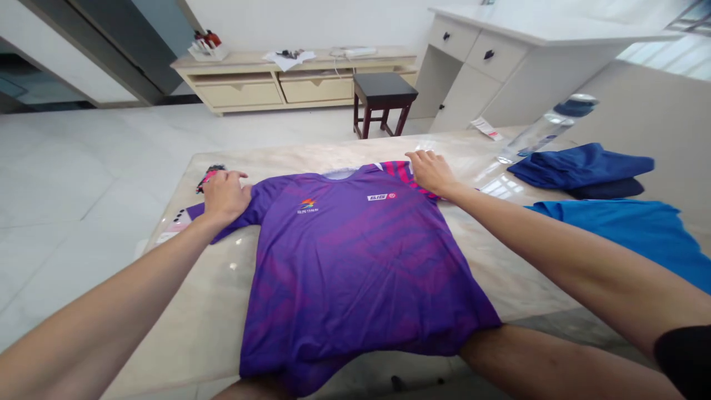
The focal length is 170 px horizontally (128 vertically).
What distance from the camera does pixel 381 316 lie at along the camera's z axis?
0.307 metres

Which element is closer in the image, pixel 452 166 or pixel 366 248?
pixel 366 248

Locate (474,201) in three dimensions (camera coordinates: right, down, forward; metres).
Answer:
(0.217, 0.002, 0.307)

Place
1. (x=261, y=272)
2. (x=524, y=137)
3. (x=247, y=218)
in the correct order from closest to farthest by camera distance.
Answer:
1. (x=261, y=272)
2. (x=247, y=218)
3. (x=524, y=137)

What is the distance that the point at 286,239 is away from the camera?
39.5 cm

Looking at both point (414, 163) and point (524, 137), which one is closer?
point (414, 163)

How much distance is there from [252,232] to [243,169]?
294mm

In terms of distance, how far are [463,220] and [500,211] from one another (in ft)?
0.604

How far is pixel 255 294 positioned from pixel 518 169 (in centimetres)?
81.3

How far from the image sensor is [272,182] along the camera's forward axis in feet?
1.598

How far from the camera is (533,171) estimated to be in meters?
0.511

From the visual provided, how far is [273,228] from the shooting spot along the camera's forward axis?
0.408 metres

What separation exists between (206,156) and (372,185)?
60.1 cm

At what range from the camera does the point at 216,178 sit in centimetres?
37.9

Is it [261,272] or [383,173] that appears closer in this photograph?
[261,272]

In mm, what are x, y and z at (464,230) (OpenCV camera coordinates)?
(272, 95, 421)

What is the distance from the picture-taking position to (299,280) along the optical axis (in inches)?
13.39

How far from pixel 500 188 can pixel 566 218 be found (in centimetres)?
21.2

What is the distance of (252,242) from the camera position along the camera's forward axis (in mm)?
388

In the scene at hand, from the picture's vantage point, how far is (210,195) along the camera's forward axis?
35.6 cm

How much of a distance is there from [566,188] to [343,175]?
591 millimetres

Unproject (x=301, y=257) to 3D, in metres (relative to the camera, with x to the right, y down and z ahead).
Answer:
(-0.108, 0.161, 0.368)

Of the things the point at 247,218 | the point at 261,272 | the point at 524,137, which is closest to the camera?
the point at 261,272
